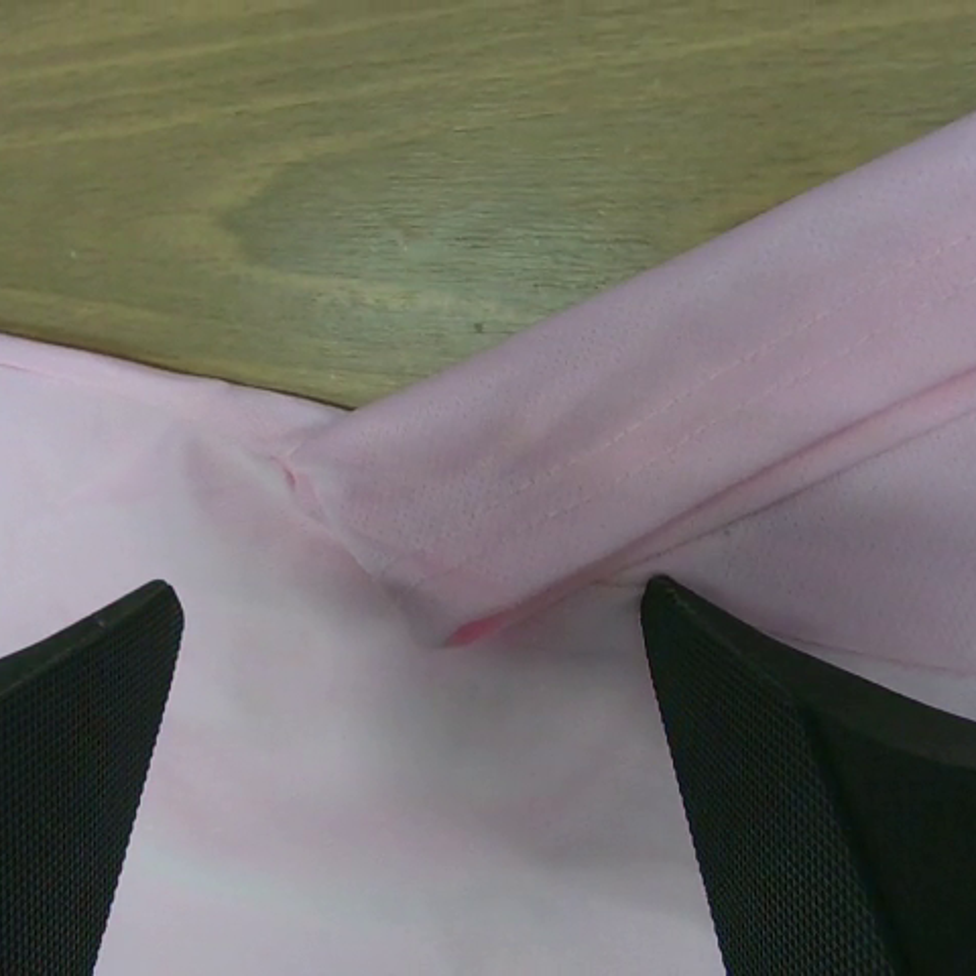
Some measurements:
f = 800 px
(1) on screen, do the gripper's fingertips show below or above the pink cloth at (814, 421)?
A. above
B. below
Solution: B
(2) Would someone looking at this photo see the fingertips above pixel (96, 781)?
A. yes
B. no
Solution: A
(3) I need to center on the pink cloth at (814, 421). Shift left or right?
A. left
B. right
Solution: B
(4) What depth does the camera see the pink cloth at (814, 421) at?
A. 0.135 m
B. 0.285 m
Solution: A
